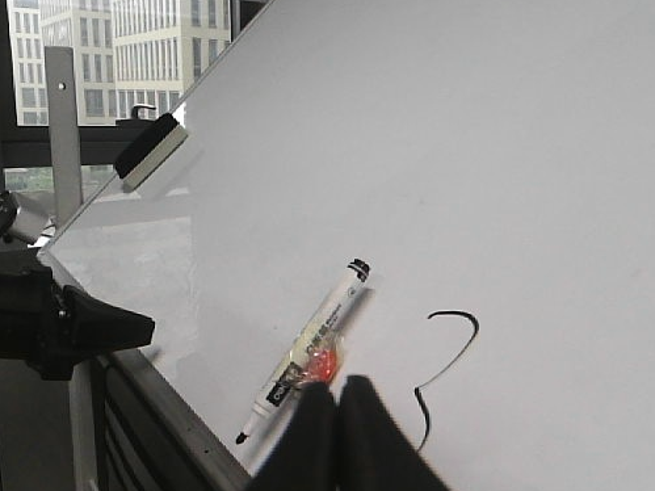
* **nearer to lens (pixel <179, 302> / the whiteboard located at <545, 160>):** The whiteboard located at <545, 160>
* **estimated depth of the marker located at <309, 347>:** 40 cm
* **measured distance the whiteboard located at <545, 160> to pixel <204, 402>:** 29 cm
